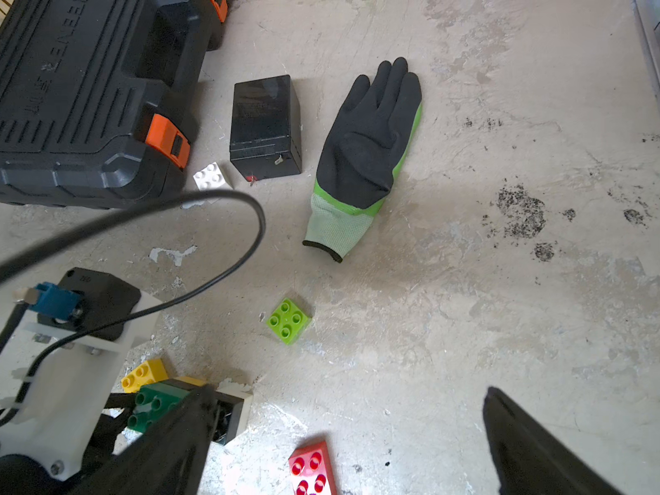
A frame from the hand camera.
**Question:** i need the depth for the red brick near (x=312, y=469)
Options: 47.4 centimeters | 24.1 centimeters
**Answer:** 24.1 centimeters

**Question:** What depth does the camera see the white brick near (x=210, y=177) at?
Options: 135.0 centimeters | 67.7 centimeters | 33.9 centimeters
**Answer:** 33.9 centimeters

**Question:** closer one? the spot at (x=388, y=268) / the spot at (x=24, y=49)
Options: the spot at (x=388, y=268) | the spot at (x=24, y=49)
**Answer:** the spot at (x=388, y=268)

